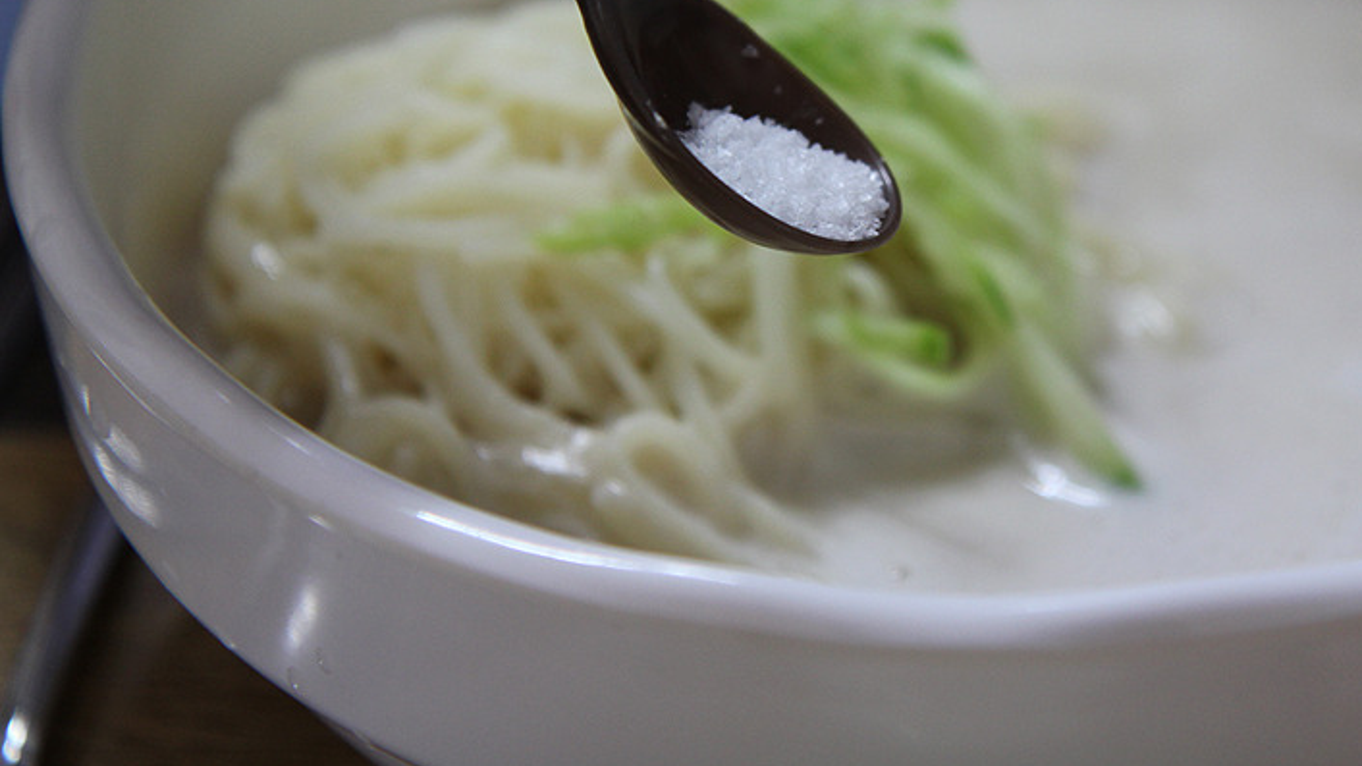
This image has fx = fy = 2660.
<question>Hey, which is nearer the camera, the pile of salt or the shredded cucumber? Tell me briefly.</question>
<answer>The pile of salt is nearer the lens.</answer>
<question>Report the point-to-point distance between the noodle near 500,315 and the pile of salt near 788,174. Tell me briefly.</question>
<answer>About 43 mm.</answer>
<question>Before I go further, how long is the pile of salt? Tell me briefly.</question>
<answer>It's 21 mm long.</answer>
<question>Need depth of the noodle from the camera. Tell me briefly.</question>
<answer>Around 278 mm.</answer>
